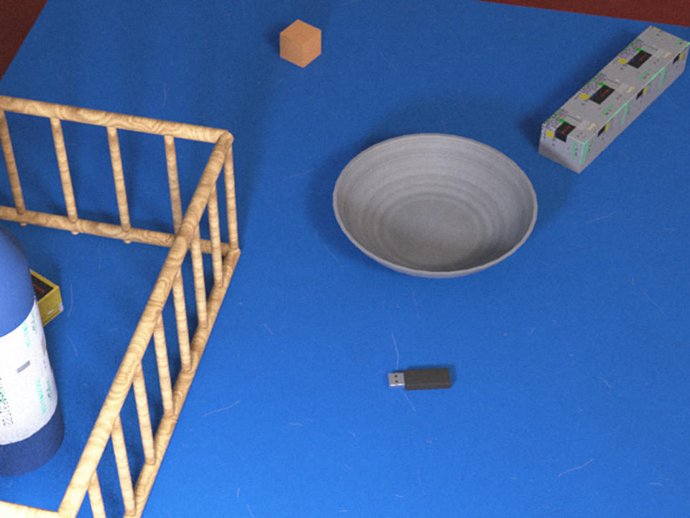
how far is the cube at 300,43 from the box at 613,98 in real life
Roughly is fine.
0.3 m
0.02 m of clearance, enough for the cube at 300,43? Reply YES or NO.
NO
